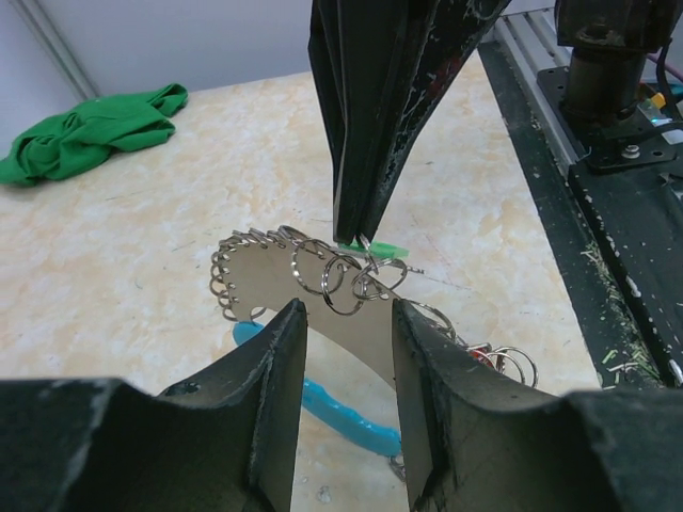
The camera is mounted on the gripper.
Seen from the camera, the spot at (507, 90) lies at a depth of 0.52 m.
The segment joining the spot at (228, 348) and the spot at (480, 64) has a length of 0.49 m.
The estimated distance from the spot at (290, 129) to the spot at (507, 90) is 0.28 m.
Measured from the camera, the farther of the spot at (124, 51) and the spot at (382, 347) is the spot at (124, 51).
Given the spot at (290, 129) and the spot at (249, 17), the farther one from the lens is the spot at (249, 17).
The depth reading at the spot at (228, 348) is 0.32 m.
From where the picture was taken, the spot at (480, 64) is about 0.55 m away.
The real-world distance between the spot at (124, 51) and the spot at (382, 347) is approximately 0.77 m.
